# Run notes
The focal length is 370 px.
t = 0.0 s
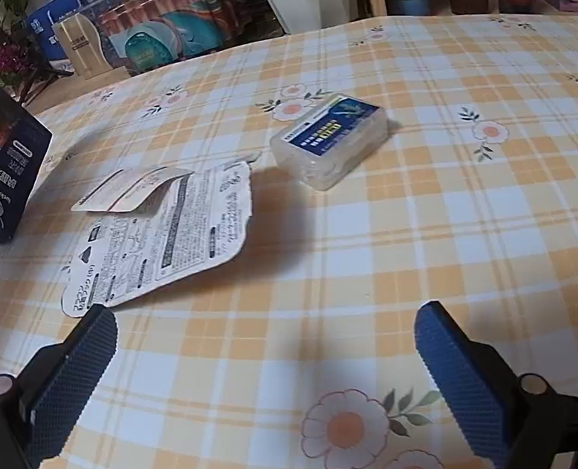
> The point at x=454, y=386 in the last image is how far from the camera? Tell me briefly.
The depth is 3.4 inches.
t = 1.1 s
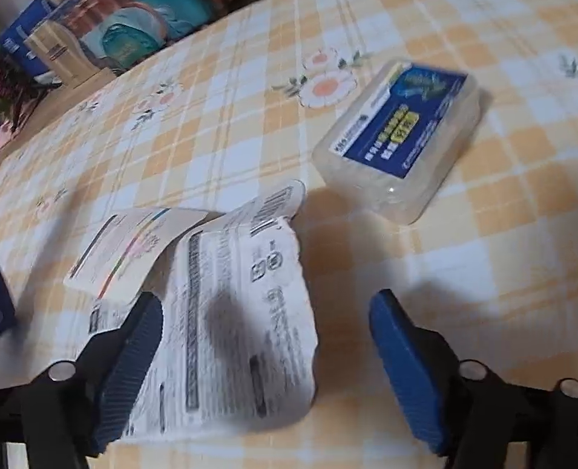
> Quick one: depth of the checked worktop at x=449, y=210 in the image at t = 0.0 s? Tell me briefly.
Around 8.4 inches.
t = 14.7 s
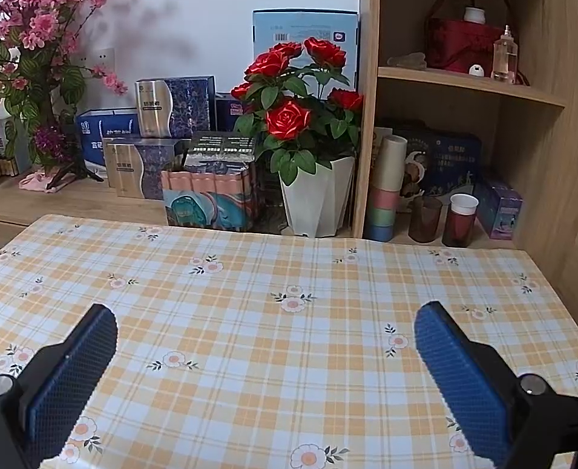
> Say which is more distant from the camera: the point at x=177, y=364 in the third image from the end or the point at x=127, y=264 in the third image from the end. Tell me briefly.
The point at x=127, y=264 in the third image from the end lies farther out.
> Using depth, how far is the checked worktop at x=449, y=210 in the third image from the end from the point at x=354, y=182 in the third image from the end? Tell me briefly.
The distance is about 2.7 inches.
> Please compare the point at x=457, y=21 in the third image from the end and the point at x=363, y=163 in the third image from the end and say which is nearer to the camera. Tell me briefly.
The point at x=363, y=163 in the third image from the end is closest.
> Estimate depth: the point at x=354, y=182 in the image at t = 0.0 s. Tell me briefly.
Around 9.9 inches.
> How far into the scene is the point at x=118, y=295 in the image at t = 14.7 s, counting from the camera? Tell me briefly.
23.2 inches from the camera.
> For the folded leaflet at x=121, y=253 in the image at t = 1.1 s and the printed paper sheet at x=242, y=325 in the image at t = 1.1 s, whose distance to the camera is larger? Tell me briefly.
The folded leaflet, I'd say.
